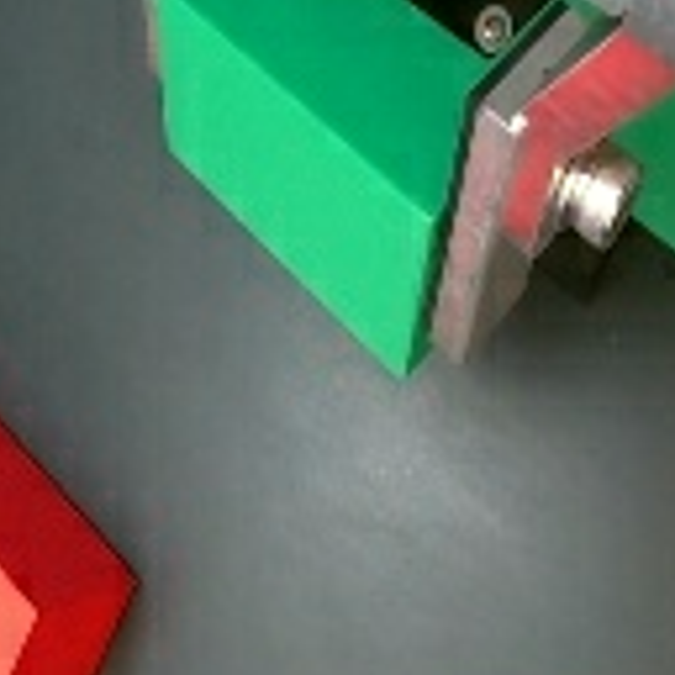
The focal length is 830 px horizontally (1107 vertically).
pixel (176, 440) distance from viewpoint: 9.7 in
pixel (398, 297) distance from lens: 5.5 in
camera-to-pixel (403, 556) distance: 8.9 in
pixel (166, 619) z-depth: 9.6 in
real distance pixel (403, 556) to pixel (213, 282): 3.2 in
camera-nearest of pixel (150, 355) and pixel (630, 245): pixel (630, 245)
pixel (213, 282) depth estimate: 9.7 in
true distance pixel (150, 355) to pixel (398, 297): 5.1 in
